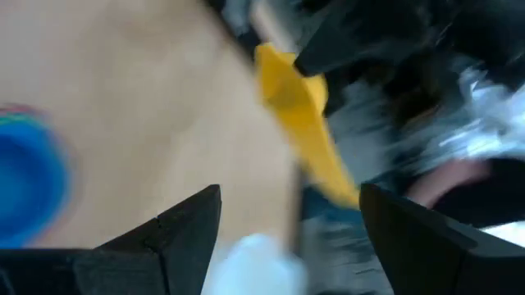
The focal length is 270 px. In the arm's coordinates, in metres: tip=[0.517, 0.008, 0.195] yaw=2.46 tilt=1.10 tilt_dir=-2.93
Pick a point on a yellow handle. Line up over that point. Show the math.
Yellow handle: pixel (294, 93)
Where the gripper would land: (95, 228)
Gap right in the image ≈ 0.033 m
Gap up in the image ≈ 0.074 m
Image right, in the arm's axes = (cos(yaw), sin(yaw)) = (cos(2.46), sin(2.46)) = (-0.777, 0.630)
Image up, in the arm's axes = (-sin(yaw), cos(yaw)) = (-0.630, -0.777)
Move = gap right * image right + gap up * image up = 0.033 * (-0.777, 0.630) + 0.074 * (-0.630, -0.777) = (-0.072, -0.037) m
New position = tip + move = (0.517, 0.008) + (-0.072, -0.037) = (0.445, -0.029) m
Distance to move = sqrt((-0.072)^2 + (-0.037)^2) = 0.081 m
Lined up already (within 0.02 m)? 0.081 >= 0.02, so no
